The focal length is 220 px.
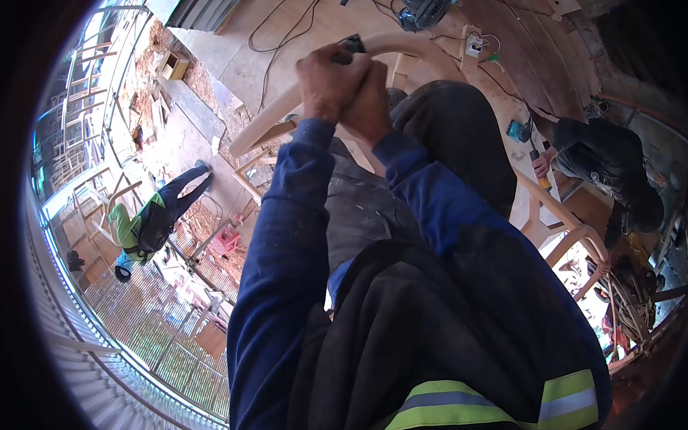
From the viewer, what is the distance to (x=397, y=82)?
2.175ft

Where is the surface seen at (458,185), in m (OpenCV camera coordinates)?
(0.164, -0.043, 0.288)

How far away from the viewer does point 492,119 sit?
257 millimetres

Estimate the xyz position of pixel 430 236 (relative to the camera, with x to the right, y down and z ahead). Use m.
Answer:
(0.127, 0.032, 0.308)

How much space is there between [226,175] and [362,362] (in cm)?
248.7

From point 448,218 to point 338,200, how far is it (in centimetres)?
40.0

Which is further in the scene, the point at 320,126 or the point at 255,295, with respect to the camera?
the point at 320,126

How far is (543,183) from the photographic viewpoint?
746 mm

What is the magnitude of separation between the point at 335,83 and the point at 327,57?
40mm

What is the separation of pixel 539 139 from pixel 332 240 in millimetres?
1337

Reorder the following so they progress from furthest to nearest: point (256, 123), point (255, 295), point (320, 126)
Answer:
point (256, 123)
point (320, 126)
point (255, 295)

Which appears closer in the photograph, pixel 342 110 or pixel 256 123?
pixel 342 110

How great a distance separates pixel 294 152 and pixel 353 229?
1.061ft

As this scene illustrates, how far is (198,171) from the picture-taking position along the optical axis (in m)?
1.934

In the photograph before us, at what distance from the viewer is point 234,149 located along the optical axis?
0.474m

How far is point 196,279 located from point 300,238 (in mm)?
2163

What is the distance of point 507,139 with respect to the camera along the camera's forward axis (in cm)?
93.8

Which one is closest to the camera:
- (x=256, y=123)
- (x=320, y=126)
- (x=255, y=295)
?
(x=255, y=295)

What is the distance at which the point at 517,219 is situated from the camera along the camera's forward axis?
1.196 metres

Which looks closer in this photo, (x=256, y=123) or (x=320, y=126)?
(x=320, y=126)

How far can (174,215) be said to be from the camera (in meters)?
1.487

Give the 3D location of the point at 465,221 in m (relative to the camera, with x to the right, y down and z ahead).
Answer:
(0.160, 0.009, 0.262)

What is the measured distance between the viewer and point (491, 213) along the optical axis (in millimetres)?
266
